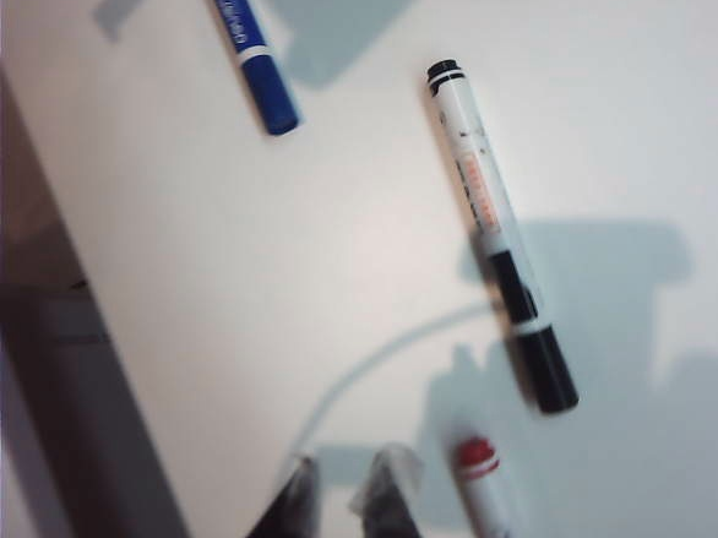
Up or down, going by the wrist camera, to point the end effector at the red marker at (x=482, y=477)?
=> down
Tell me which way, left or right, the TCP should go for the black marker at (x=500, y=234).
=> right
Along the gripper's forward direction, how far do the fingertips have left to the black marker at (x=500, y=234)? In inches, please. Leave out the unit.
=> 5.3
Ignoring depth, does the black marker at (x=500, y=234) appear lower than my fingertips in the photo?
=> no
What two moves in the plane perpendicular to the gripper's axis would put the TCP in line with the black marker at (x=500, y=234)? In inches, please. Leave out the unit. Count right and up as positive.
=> 1.9, -1.4
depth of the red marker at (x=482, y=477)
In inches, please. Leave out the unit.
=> 8.6
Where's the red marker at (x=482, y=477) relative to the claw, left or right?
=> right
